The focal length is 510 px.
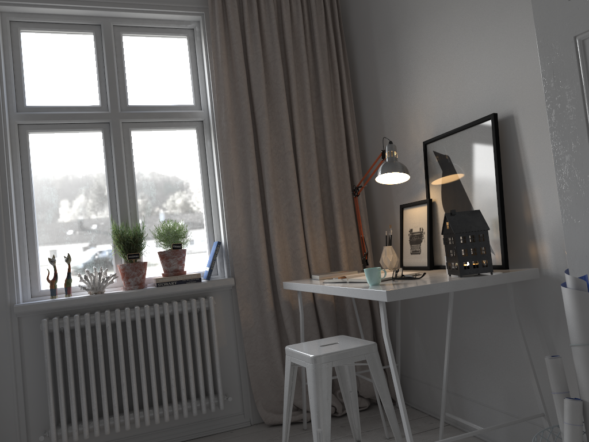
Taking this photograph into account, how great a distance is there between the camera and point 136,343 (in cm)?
269

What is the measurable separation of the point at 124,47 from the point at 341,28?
130cm

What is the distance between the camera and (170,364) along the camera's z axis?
2.61 metres

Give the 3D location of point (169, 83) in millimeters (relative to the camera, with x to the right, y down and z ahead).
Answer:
(-734, -794, 2993)

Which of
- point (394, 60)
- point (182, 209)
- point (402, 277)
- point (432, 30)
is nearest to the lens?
point (402, 277)

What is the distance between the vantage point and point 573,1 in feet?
5.04

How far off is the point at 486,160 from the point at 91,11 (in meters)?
2.20

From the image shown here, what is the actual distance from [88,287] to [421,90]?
196cm

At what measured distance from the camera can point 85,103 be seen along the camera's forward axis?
9.28ft

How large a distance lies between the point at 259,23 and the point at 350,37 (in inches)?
23.0

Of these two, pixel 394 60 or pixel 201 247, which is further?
pixel 201 247

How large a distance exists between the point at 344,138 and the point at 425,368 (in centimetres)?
138

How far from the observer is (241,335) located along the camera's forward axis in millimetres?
2855

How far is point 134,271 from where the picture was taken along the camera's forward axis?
8.72 feet

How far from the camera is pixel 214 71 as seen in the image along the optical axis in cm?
287

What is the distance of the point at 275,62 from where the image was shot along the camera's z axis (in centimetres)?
296

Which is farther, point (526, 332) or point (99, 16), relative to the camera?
point (99, 16)

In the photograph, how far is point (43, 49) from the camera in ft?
9.12

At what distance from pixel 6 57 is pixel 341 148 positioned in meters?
1.88

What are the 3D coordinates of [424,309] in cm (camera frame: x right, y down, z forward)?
(68, 47, 267)

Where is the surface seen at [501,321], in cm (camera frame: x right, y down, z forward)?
(87, 43, 214)

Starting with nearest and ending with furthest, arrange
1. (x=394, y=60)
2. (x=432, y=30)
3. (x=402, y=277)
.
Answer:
(x=402, y=277) < (x=432, y=30) < (x=394, y=60)
